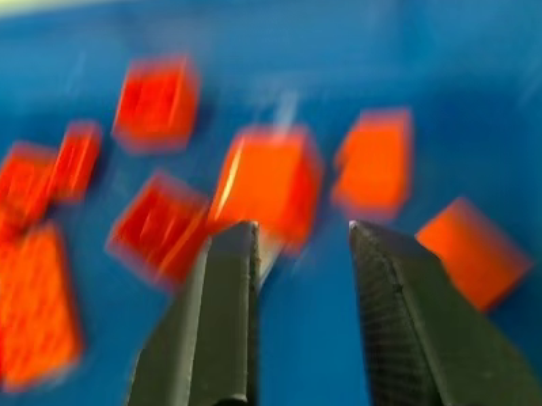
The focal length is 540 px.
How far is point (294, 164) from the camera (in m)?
0.180
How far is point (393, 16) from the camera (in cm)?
18.5
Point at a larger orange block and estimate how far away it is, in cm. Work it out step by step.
Pixel: (271, 179)
Edge pixels: (222, 166), (317, 195)
Size in pixels = √((317 - 222)² + (195 - 166)²) = 99 px
True size ≈ 3.5 cm
Depth = focal length × true size / size in pixels = 540 × 3.5 / 99 = 19.1 cm
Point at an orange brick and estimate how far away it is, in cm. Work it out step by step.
Pixel: (484, 264)
Edge pixels: (436, 217), (510, 291)
Size in pixels = √((510 - 436)² + (291 - 217)²) = 105 px
True size ≈ 2.9 cm
Depth = focal length × true size / size in pixels = 540 × 2.9 / 105 = 14.9 cm
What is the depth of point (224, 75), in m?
0.229
